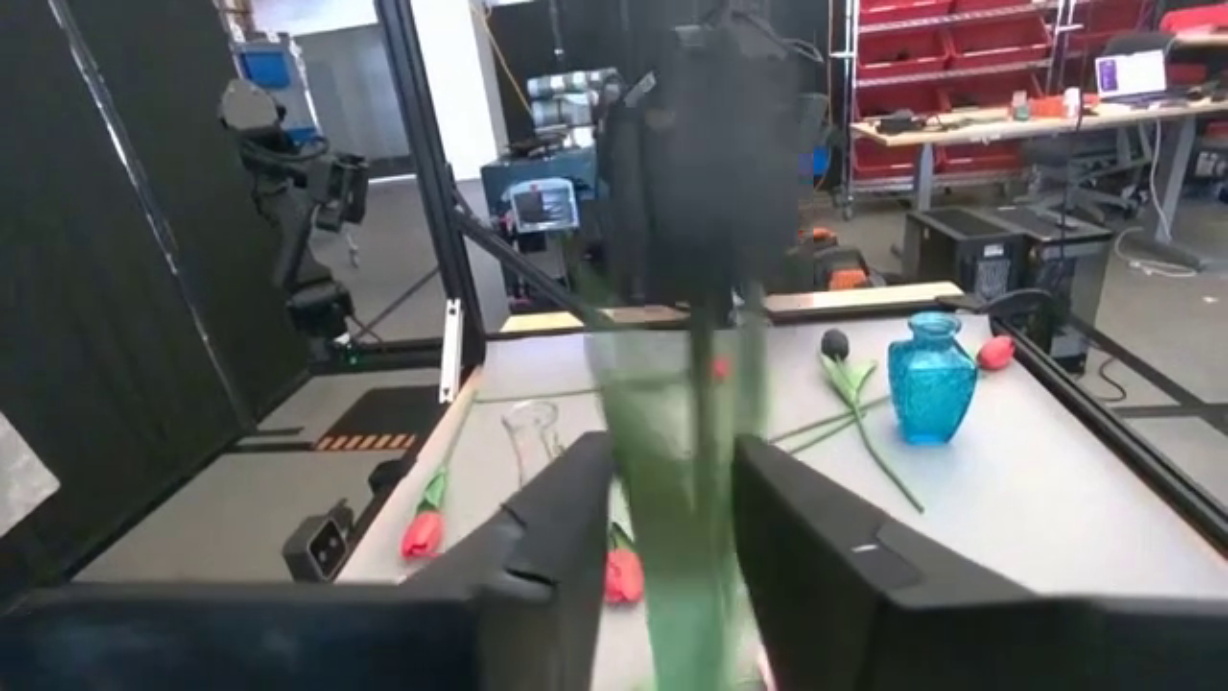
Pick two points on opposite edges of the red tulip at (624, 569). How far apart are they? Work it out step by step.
True size: about 4.1 cm
Opposite edges: (624, 549), (624, 601)
Size in the image = 601 - 549 = 52 px
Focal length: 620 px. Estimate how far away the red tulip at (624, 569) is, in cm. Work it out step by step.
Distance = focal length * true size / size in the image = 620 * 4.1 / 52 = 48.9 cm
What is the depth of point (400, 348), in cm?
99.4
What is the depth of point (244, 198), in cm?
265.3
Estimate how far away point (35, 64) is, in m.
1.878
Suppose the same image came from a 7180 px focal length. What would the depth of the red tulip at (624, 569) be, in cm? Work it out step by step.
Distance = focal length * true size / size in the image = 7180 * 4.1 / 52 = 566.1 cm
